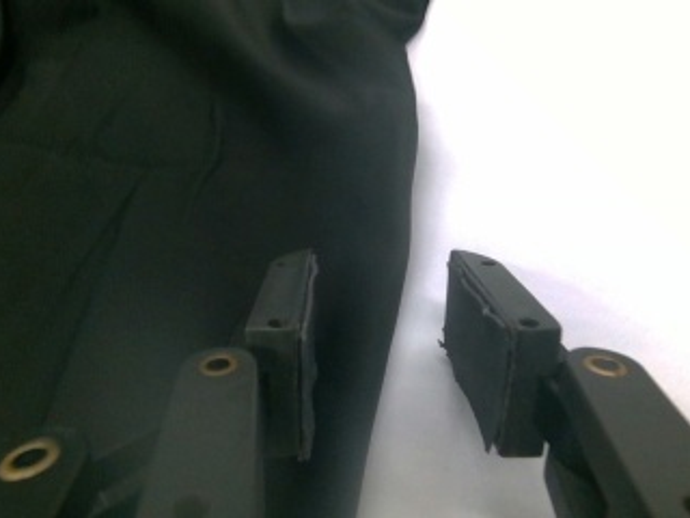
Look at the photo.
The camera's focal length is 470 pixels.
Input: For this image, is the point at [380, 182] less than 400 millimetres away from the camera? Answer yes or no.
Output: yes
Input: For this image, is the point at [404, 462] less than 50 millimetres away from the camera? Answer yes or no.
Output: no
Input: For this image, is the point at [281, 240] less than 90 millimetres away from the camera? Answer yes or no.
Output: no
Input: For this image, is the point at [436, 428] less than 80 millimetres away from the camera? Answer yes or no.
Output: no
Input: For this image, is the point at [259, 89] less than 130 millimetres away from the camera? Answer yes or no.
Output: no
